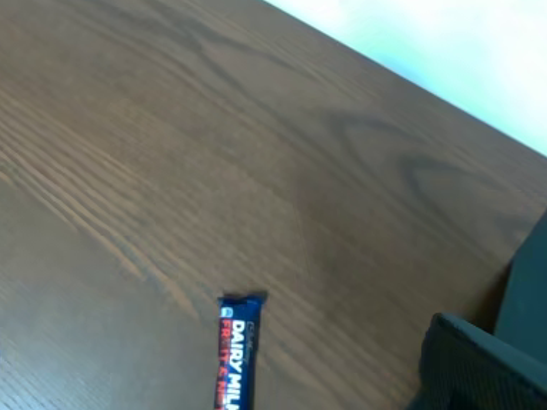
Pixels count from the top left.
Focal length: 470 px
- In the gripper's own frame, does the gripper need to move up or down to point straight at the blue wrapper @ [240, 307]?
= down
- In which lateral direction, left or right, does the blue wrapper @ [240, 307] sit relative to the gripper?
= right
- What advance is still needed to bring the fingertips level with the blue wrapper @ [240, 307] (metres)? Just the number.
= 0.235
